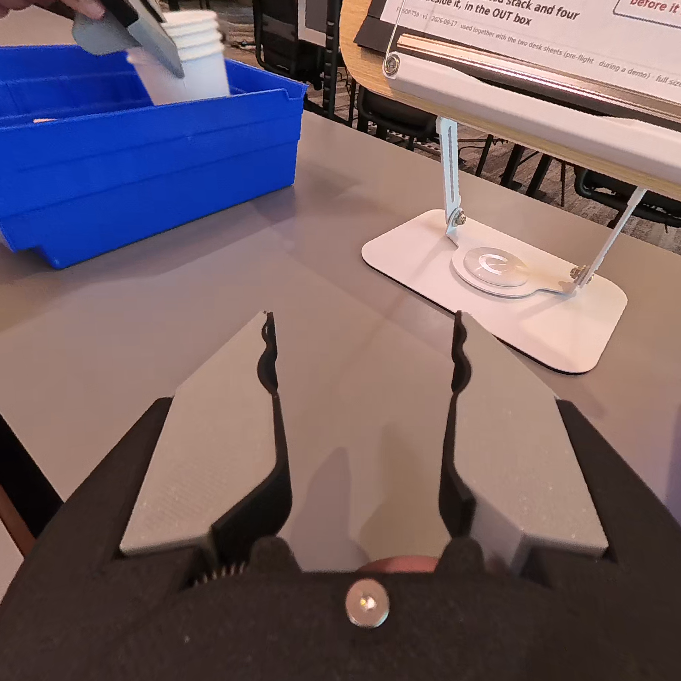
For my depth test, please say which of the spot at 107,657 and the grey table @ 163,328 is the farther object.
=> The grey table @ 163,328.
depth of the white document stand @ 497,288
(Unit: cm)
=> About 32.5 centimeters.
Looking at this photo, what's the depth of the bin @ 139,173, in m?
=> About 0.311 meters.
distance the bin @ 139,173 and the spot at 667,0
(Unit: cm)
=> About 34.7 centimeters.
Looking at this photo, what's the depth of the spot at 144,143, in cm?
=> About 29.9 centimeters.
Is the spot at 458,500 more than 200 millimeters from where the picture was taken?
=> Nope.
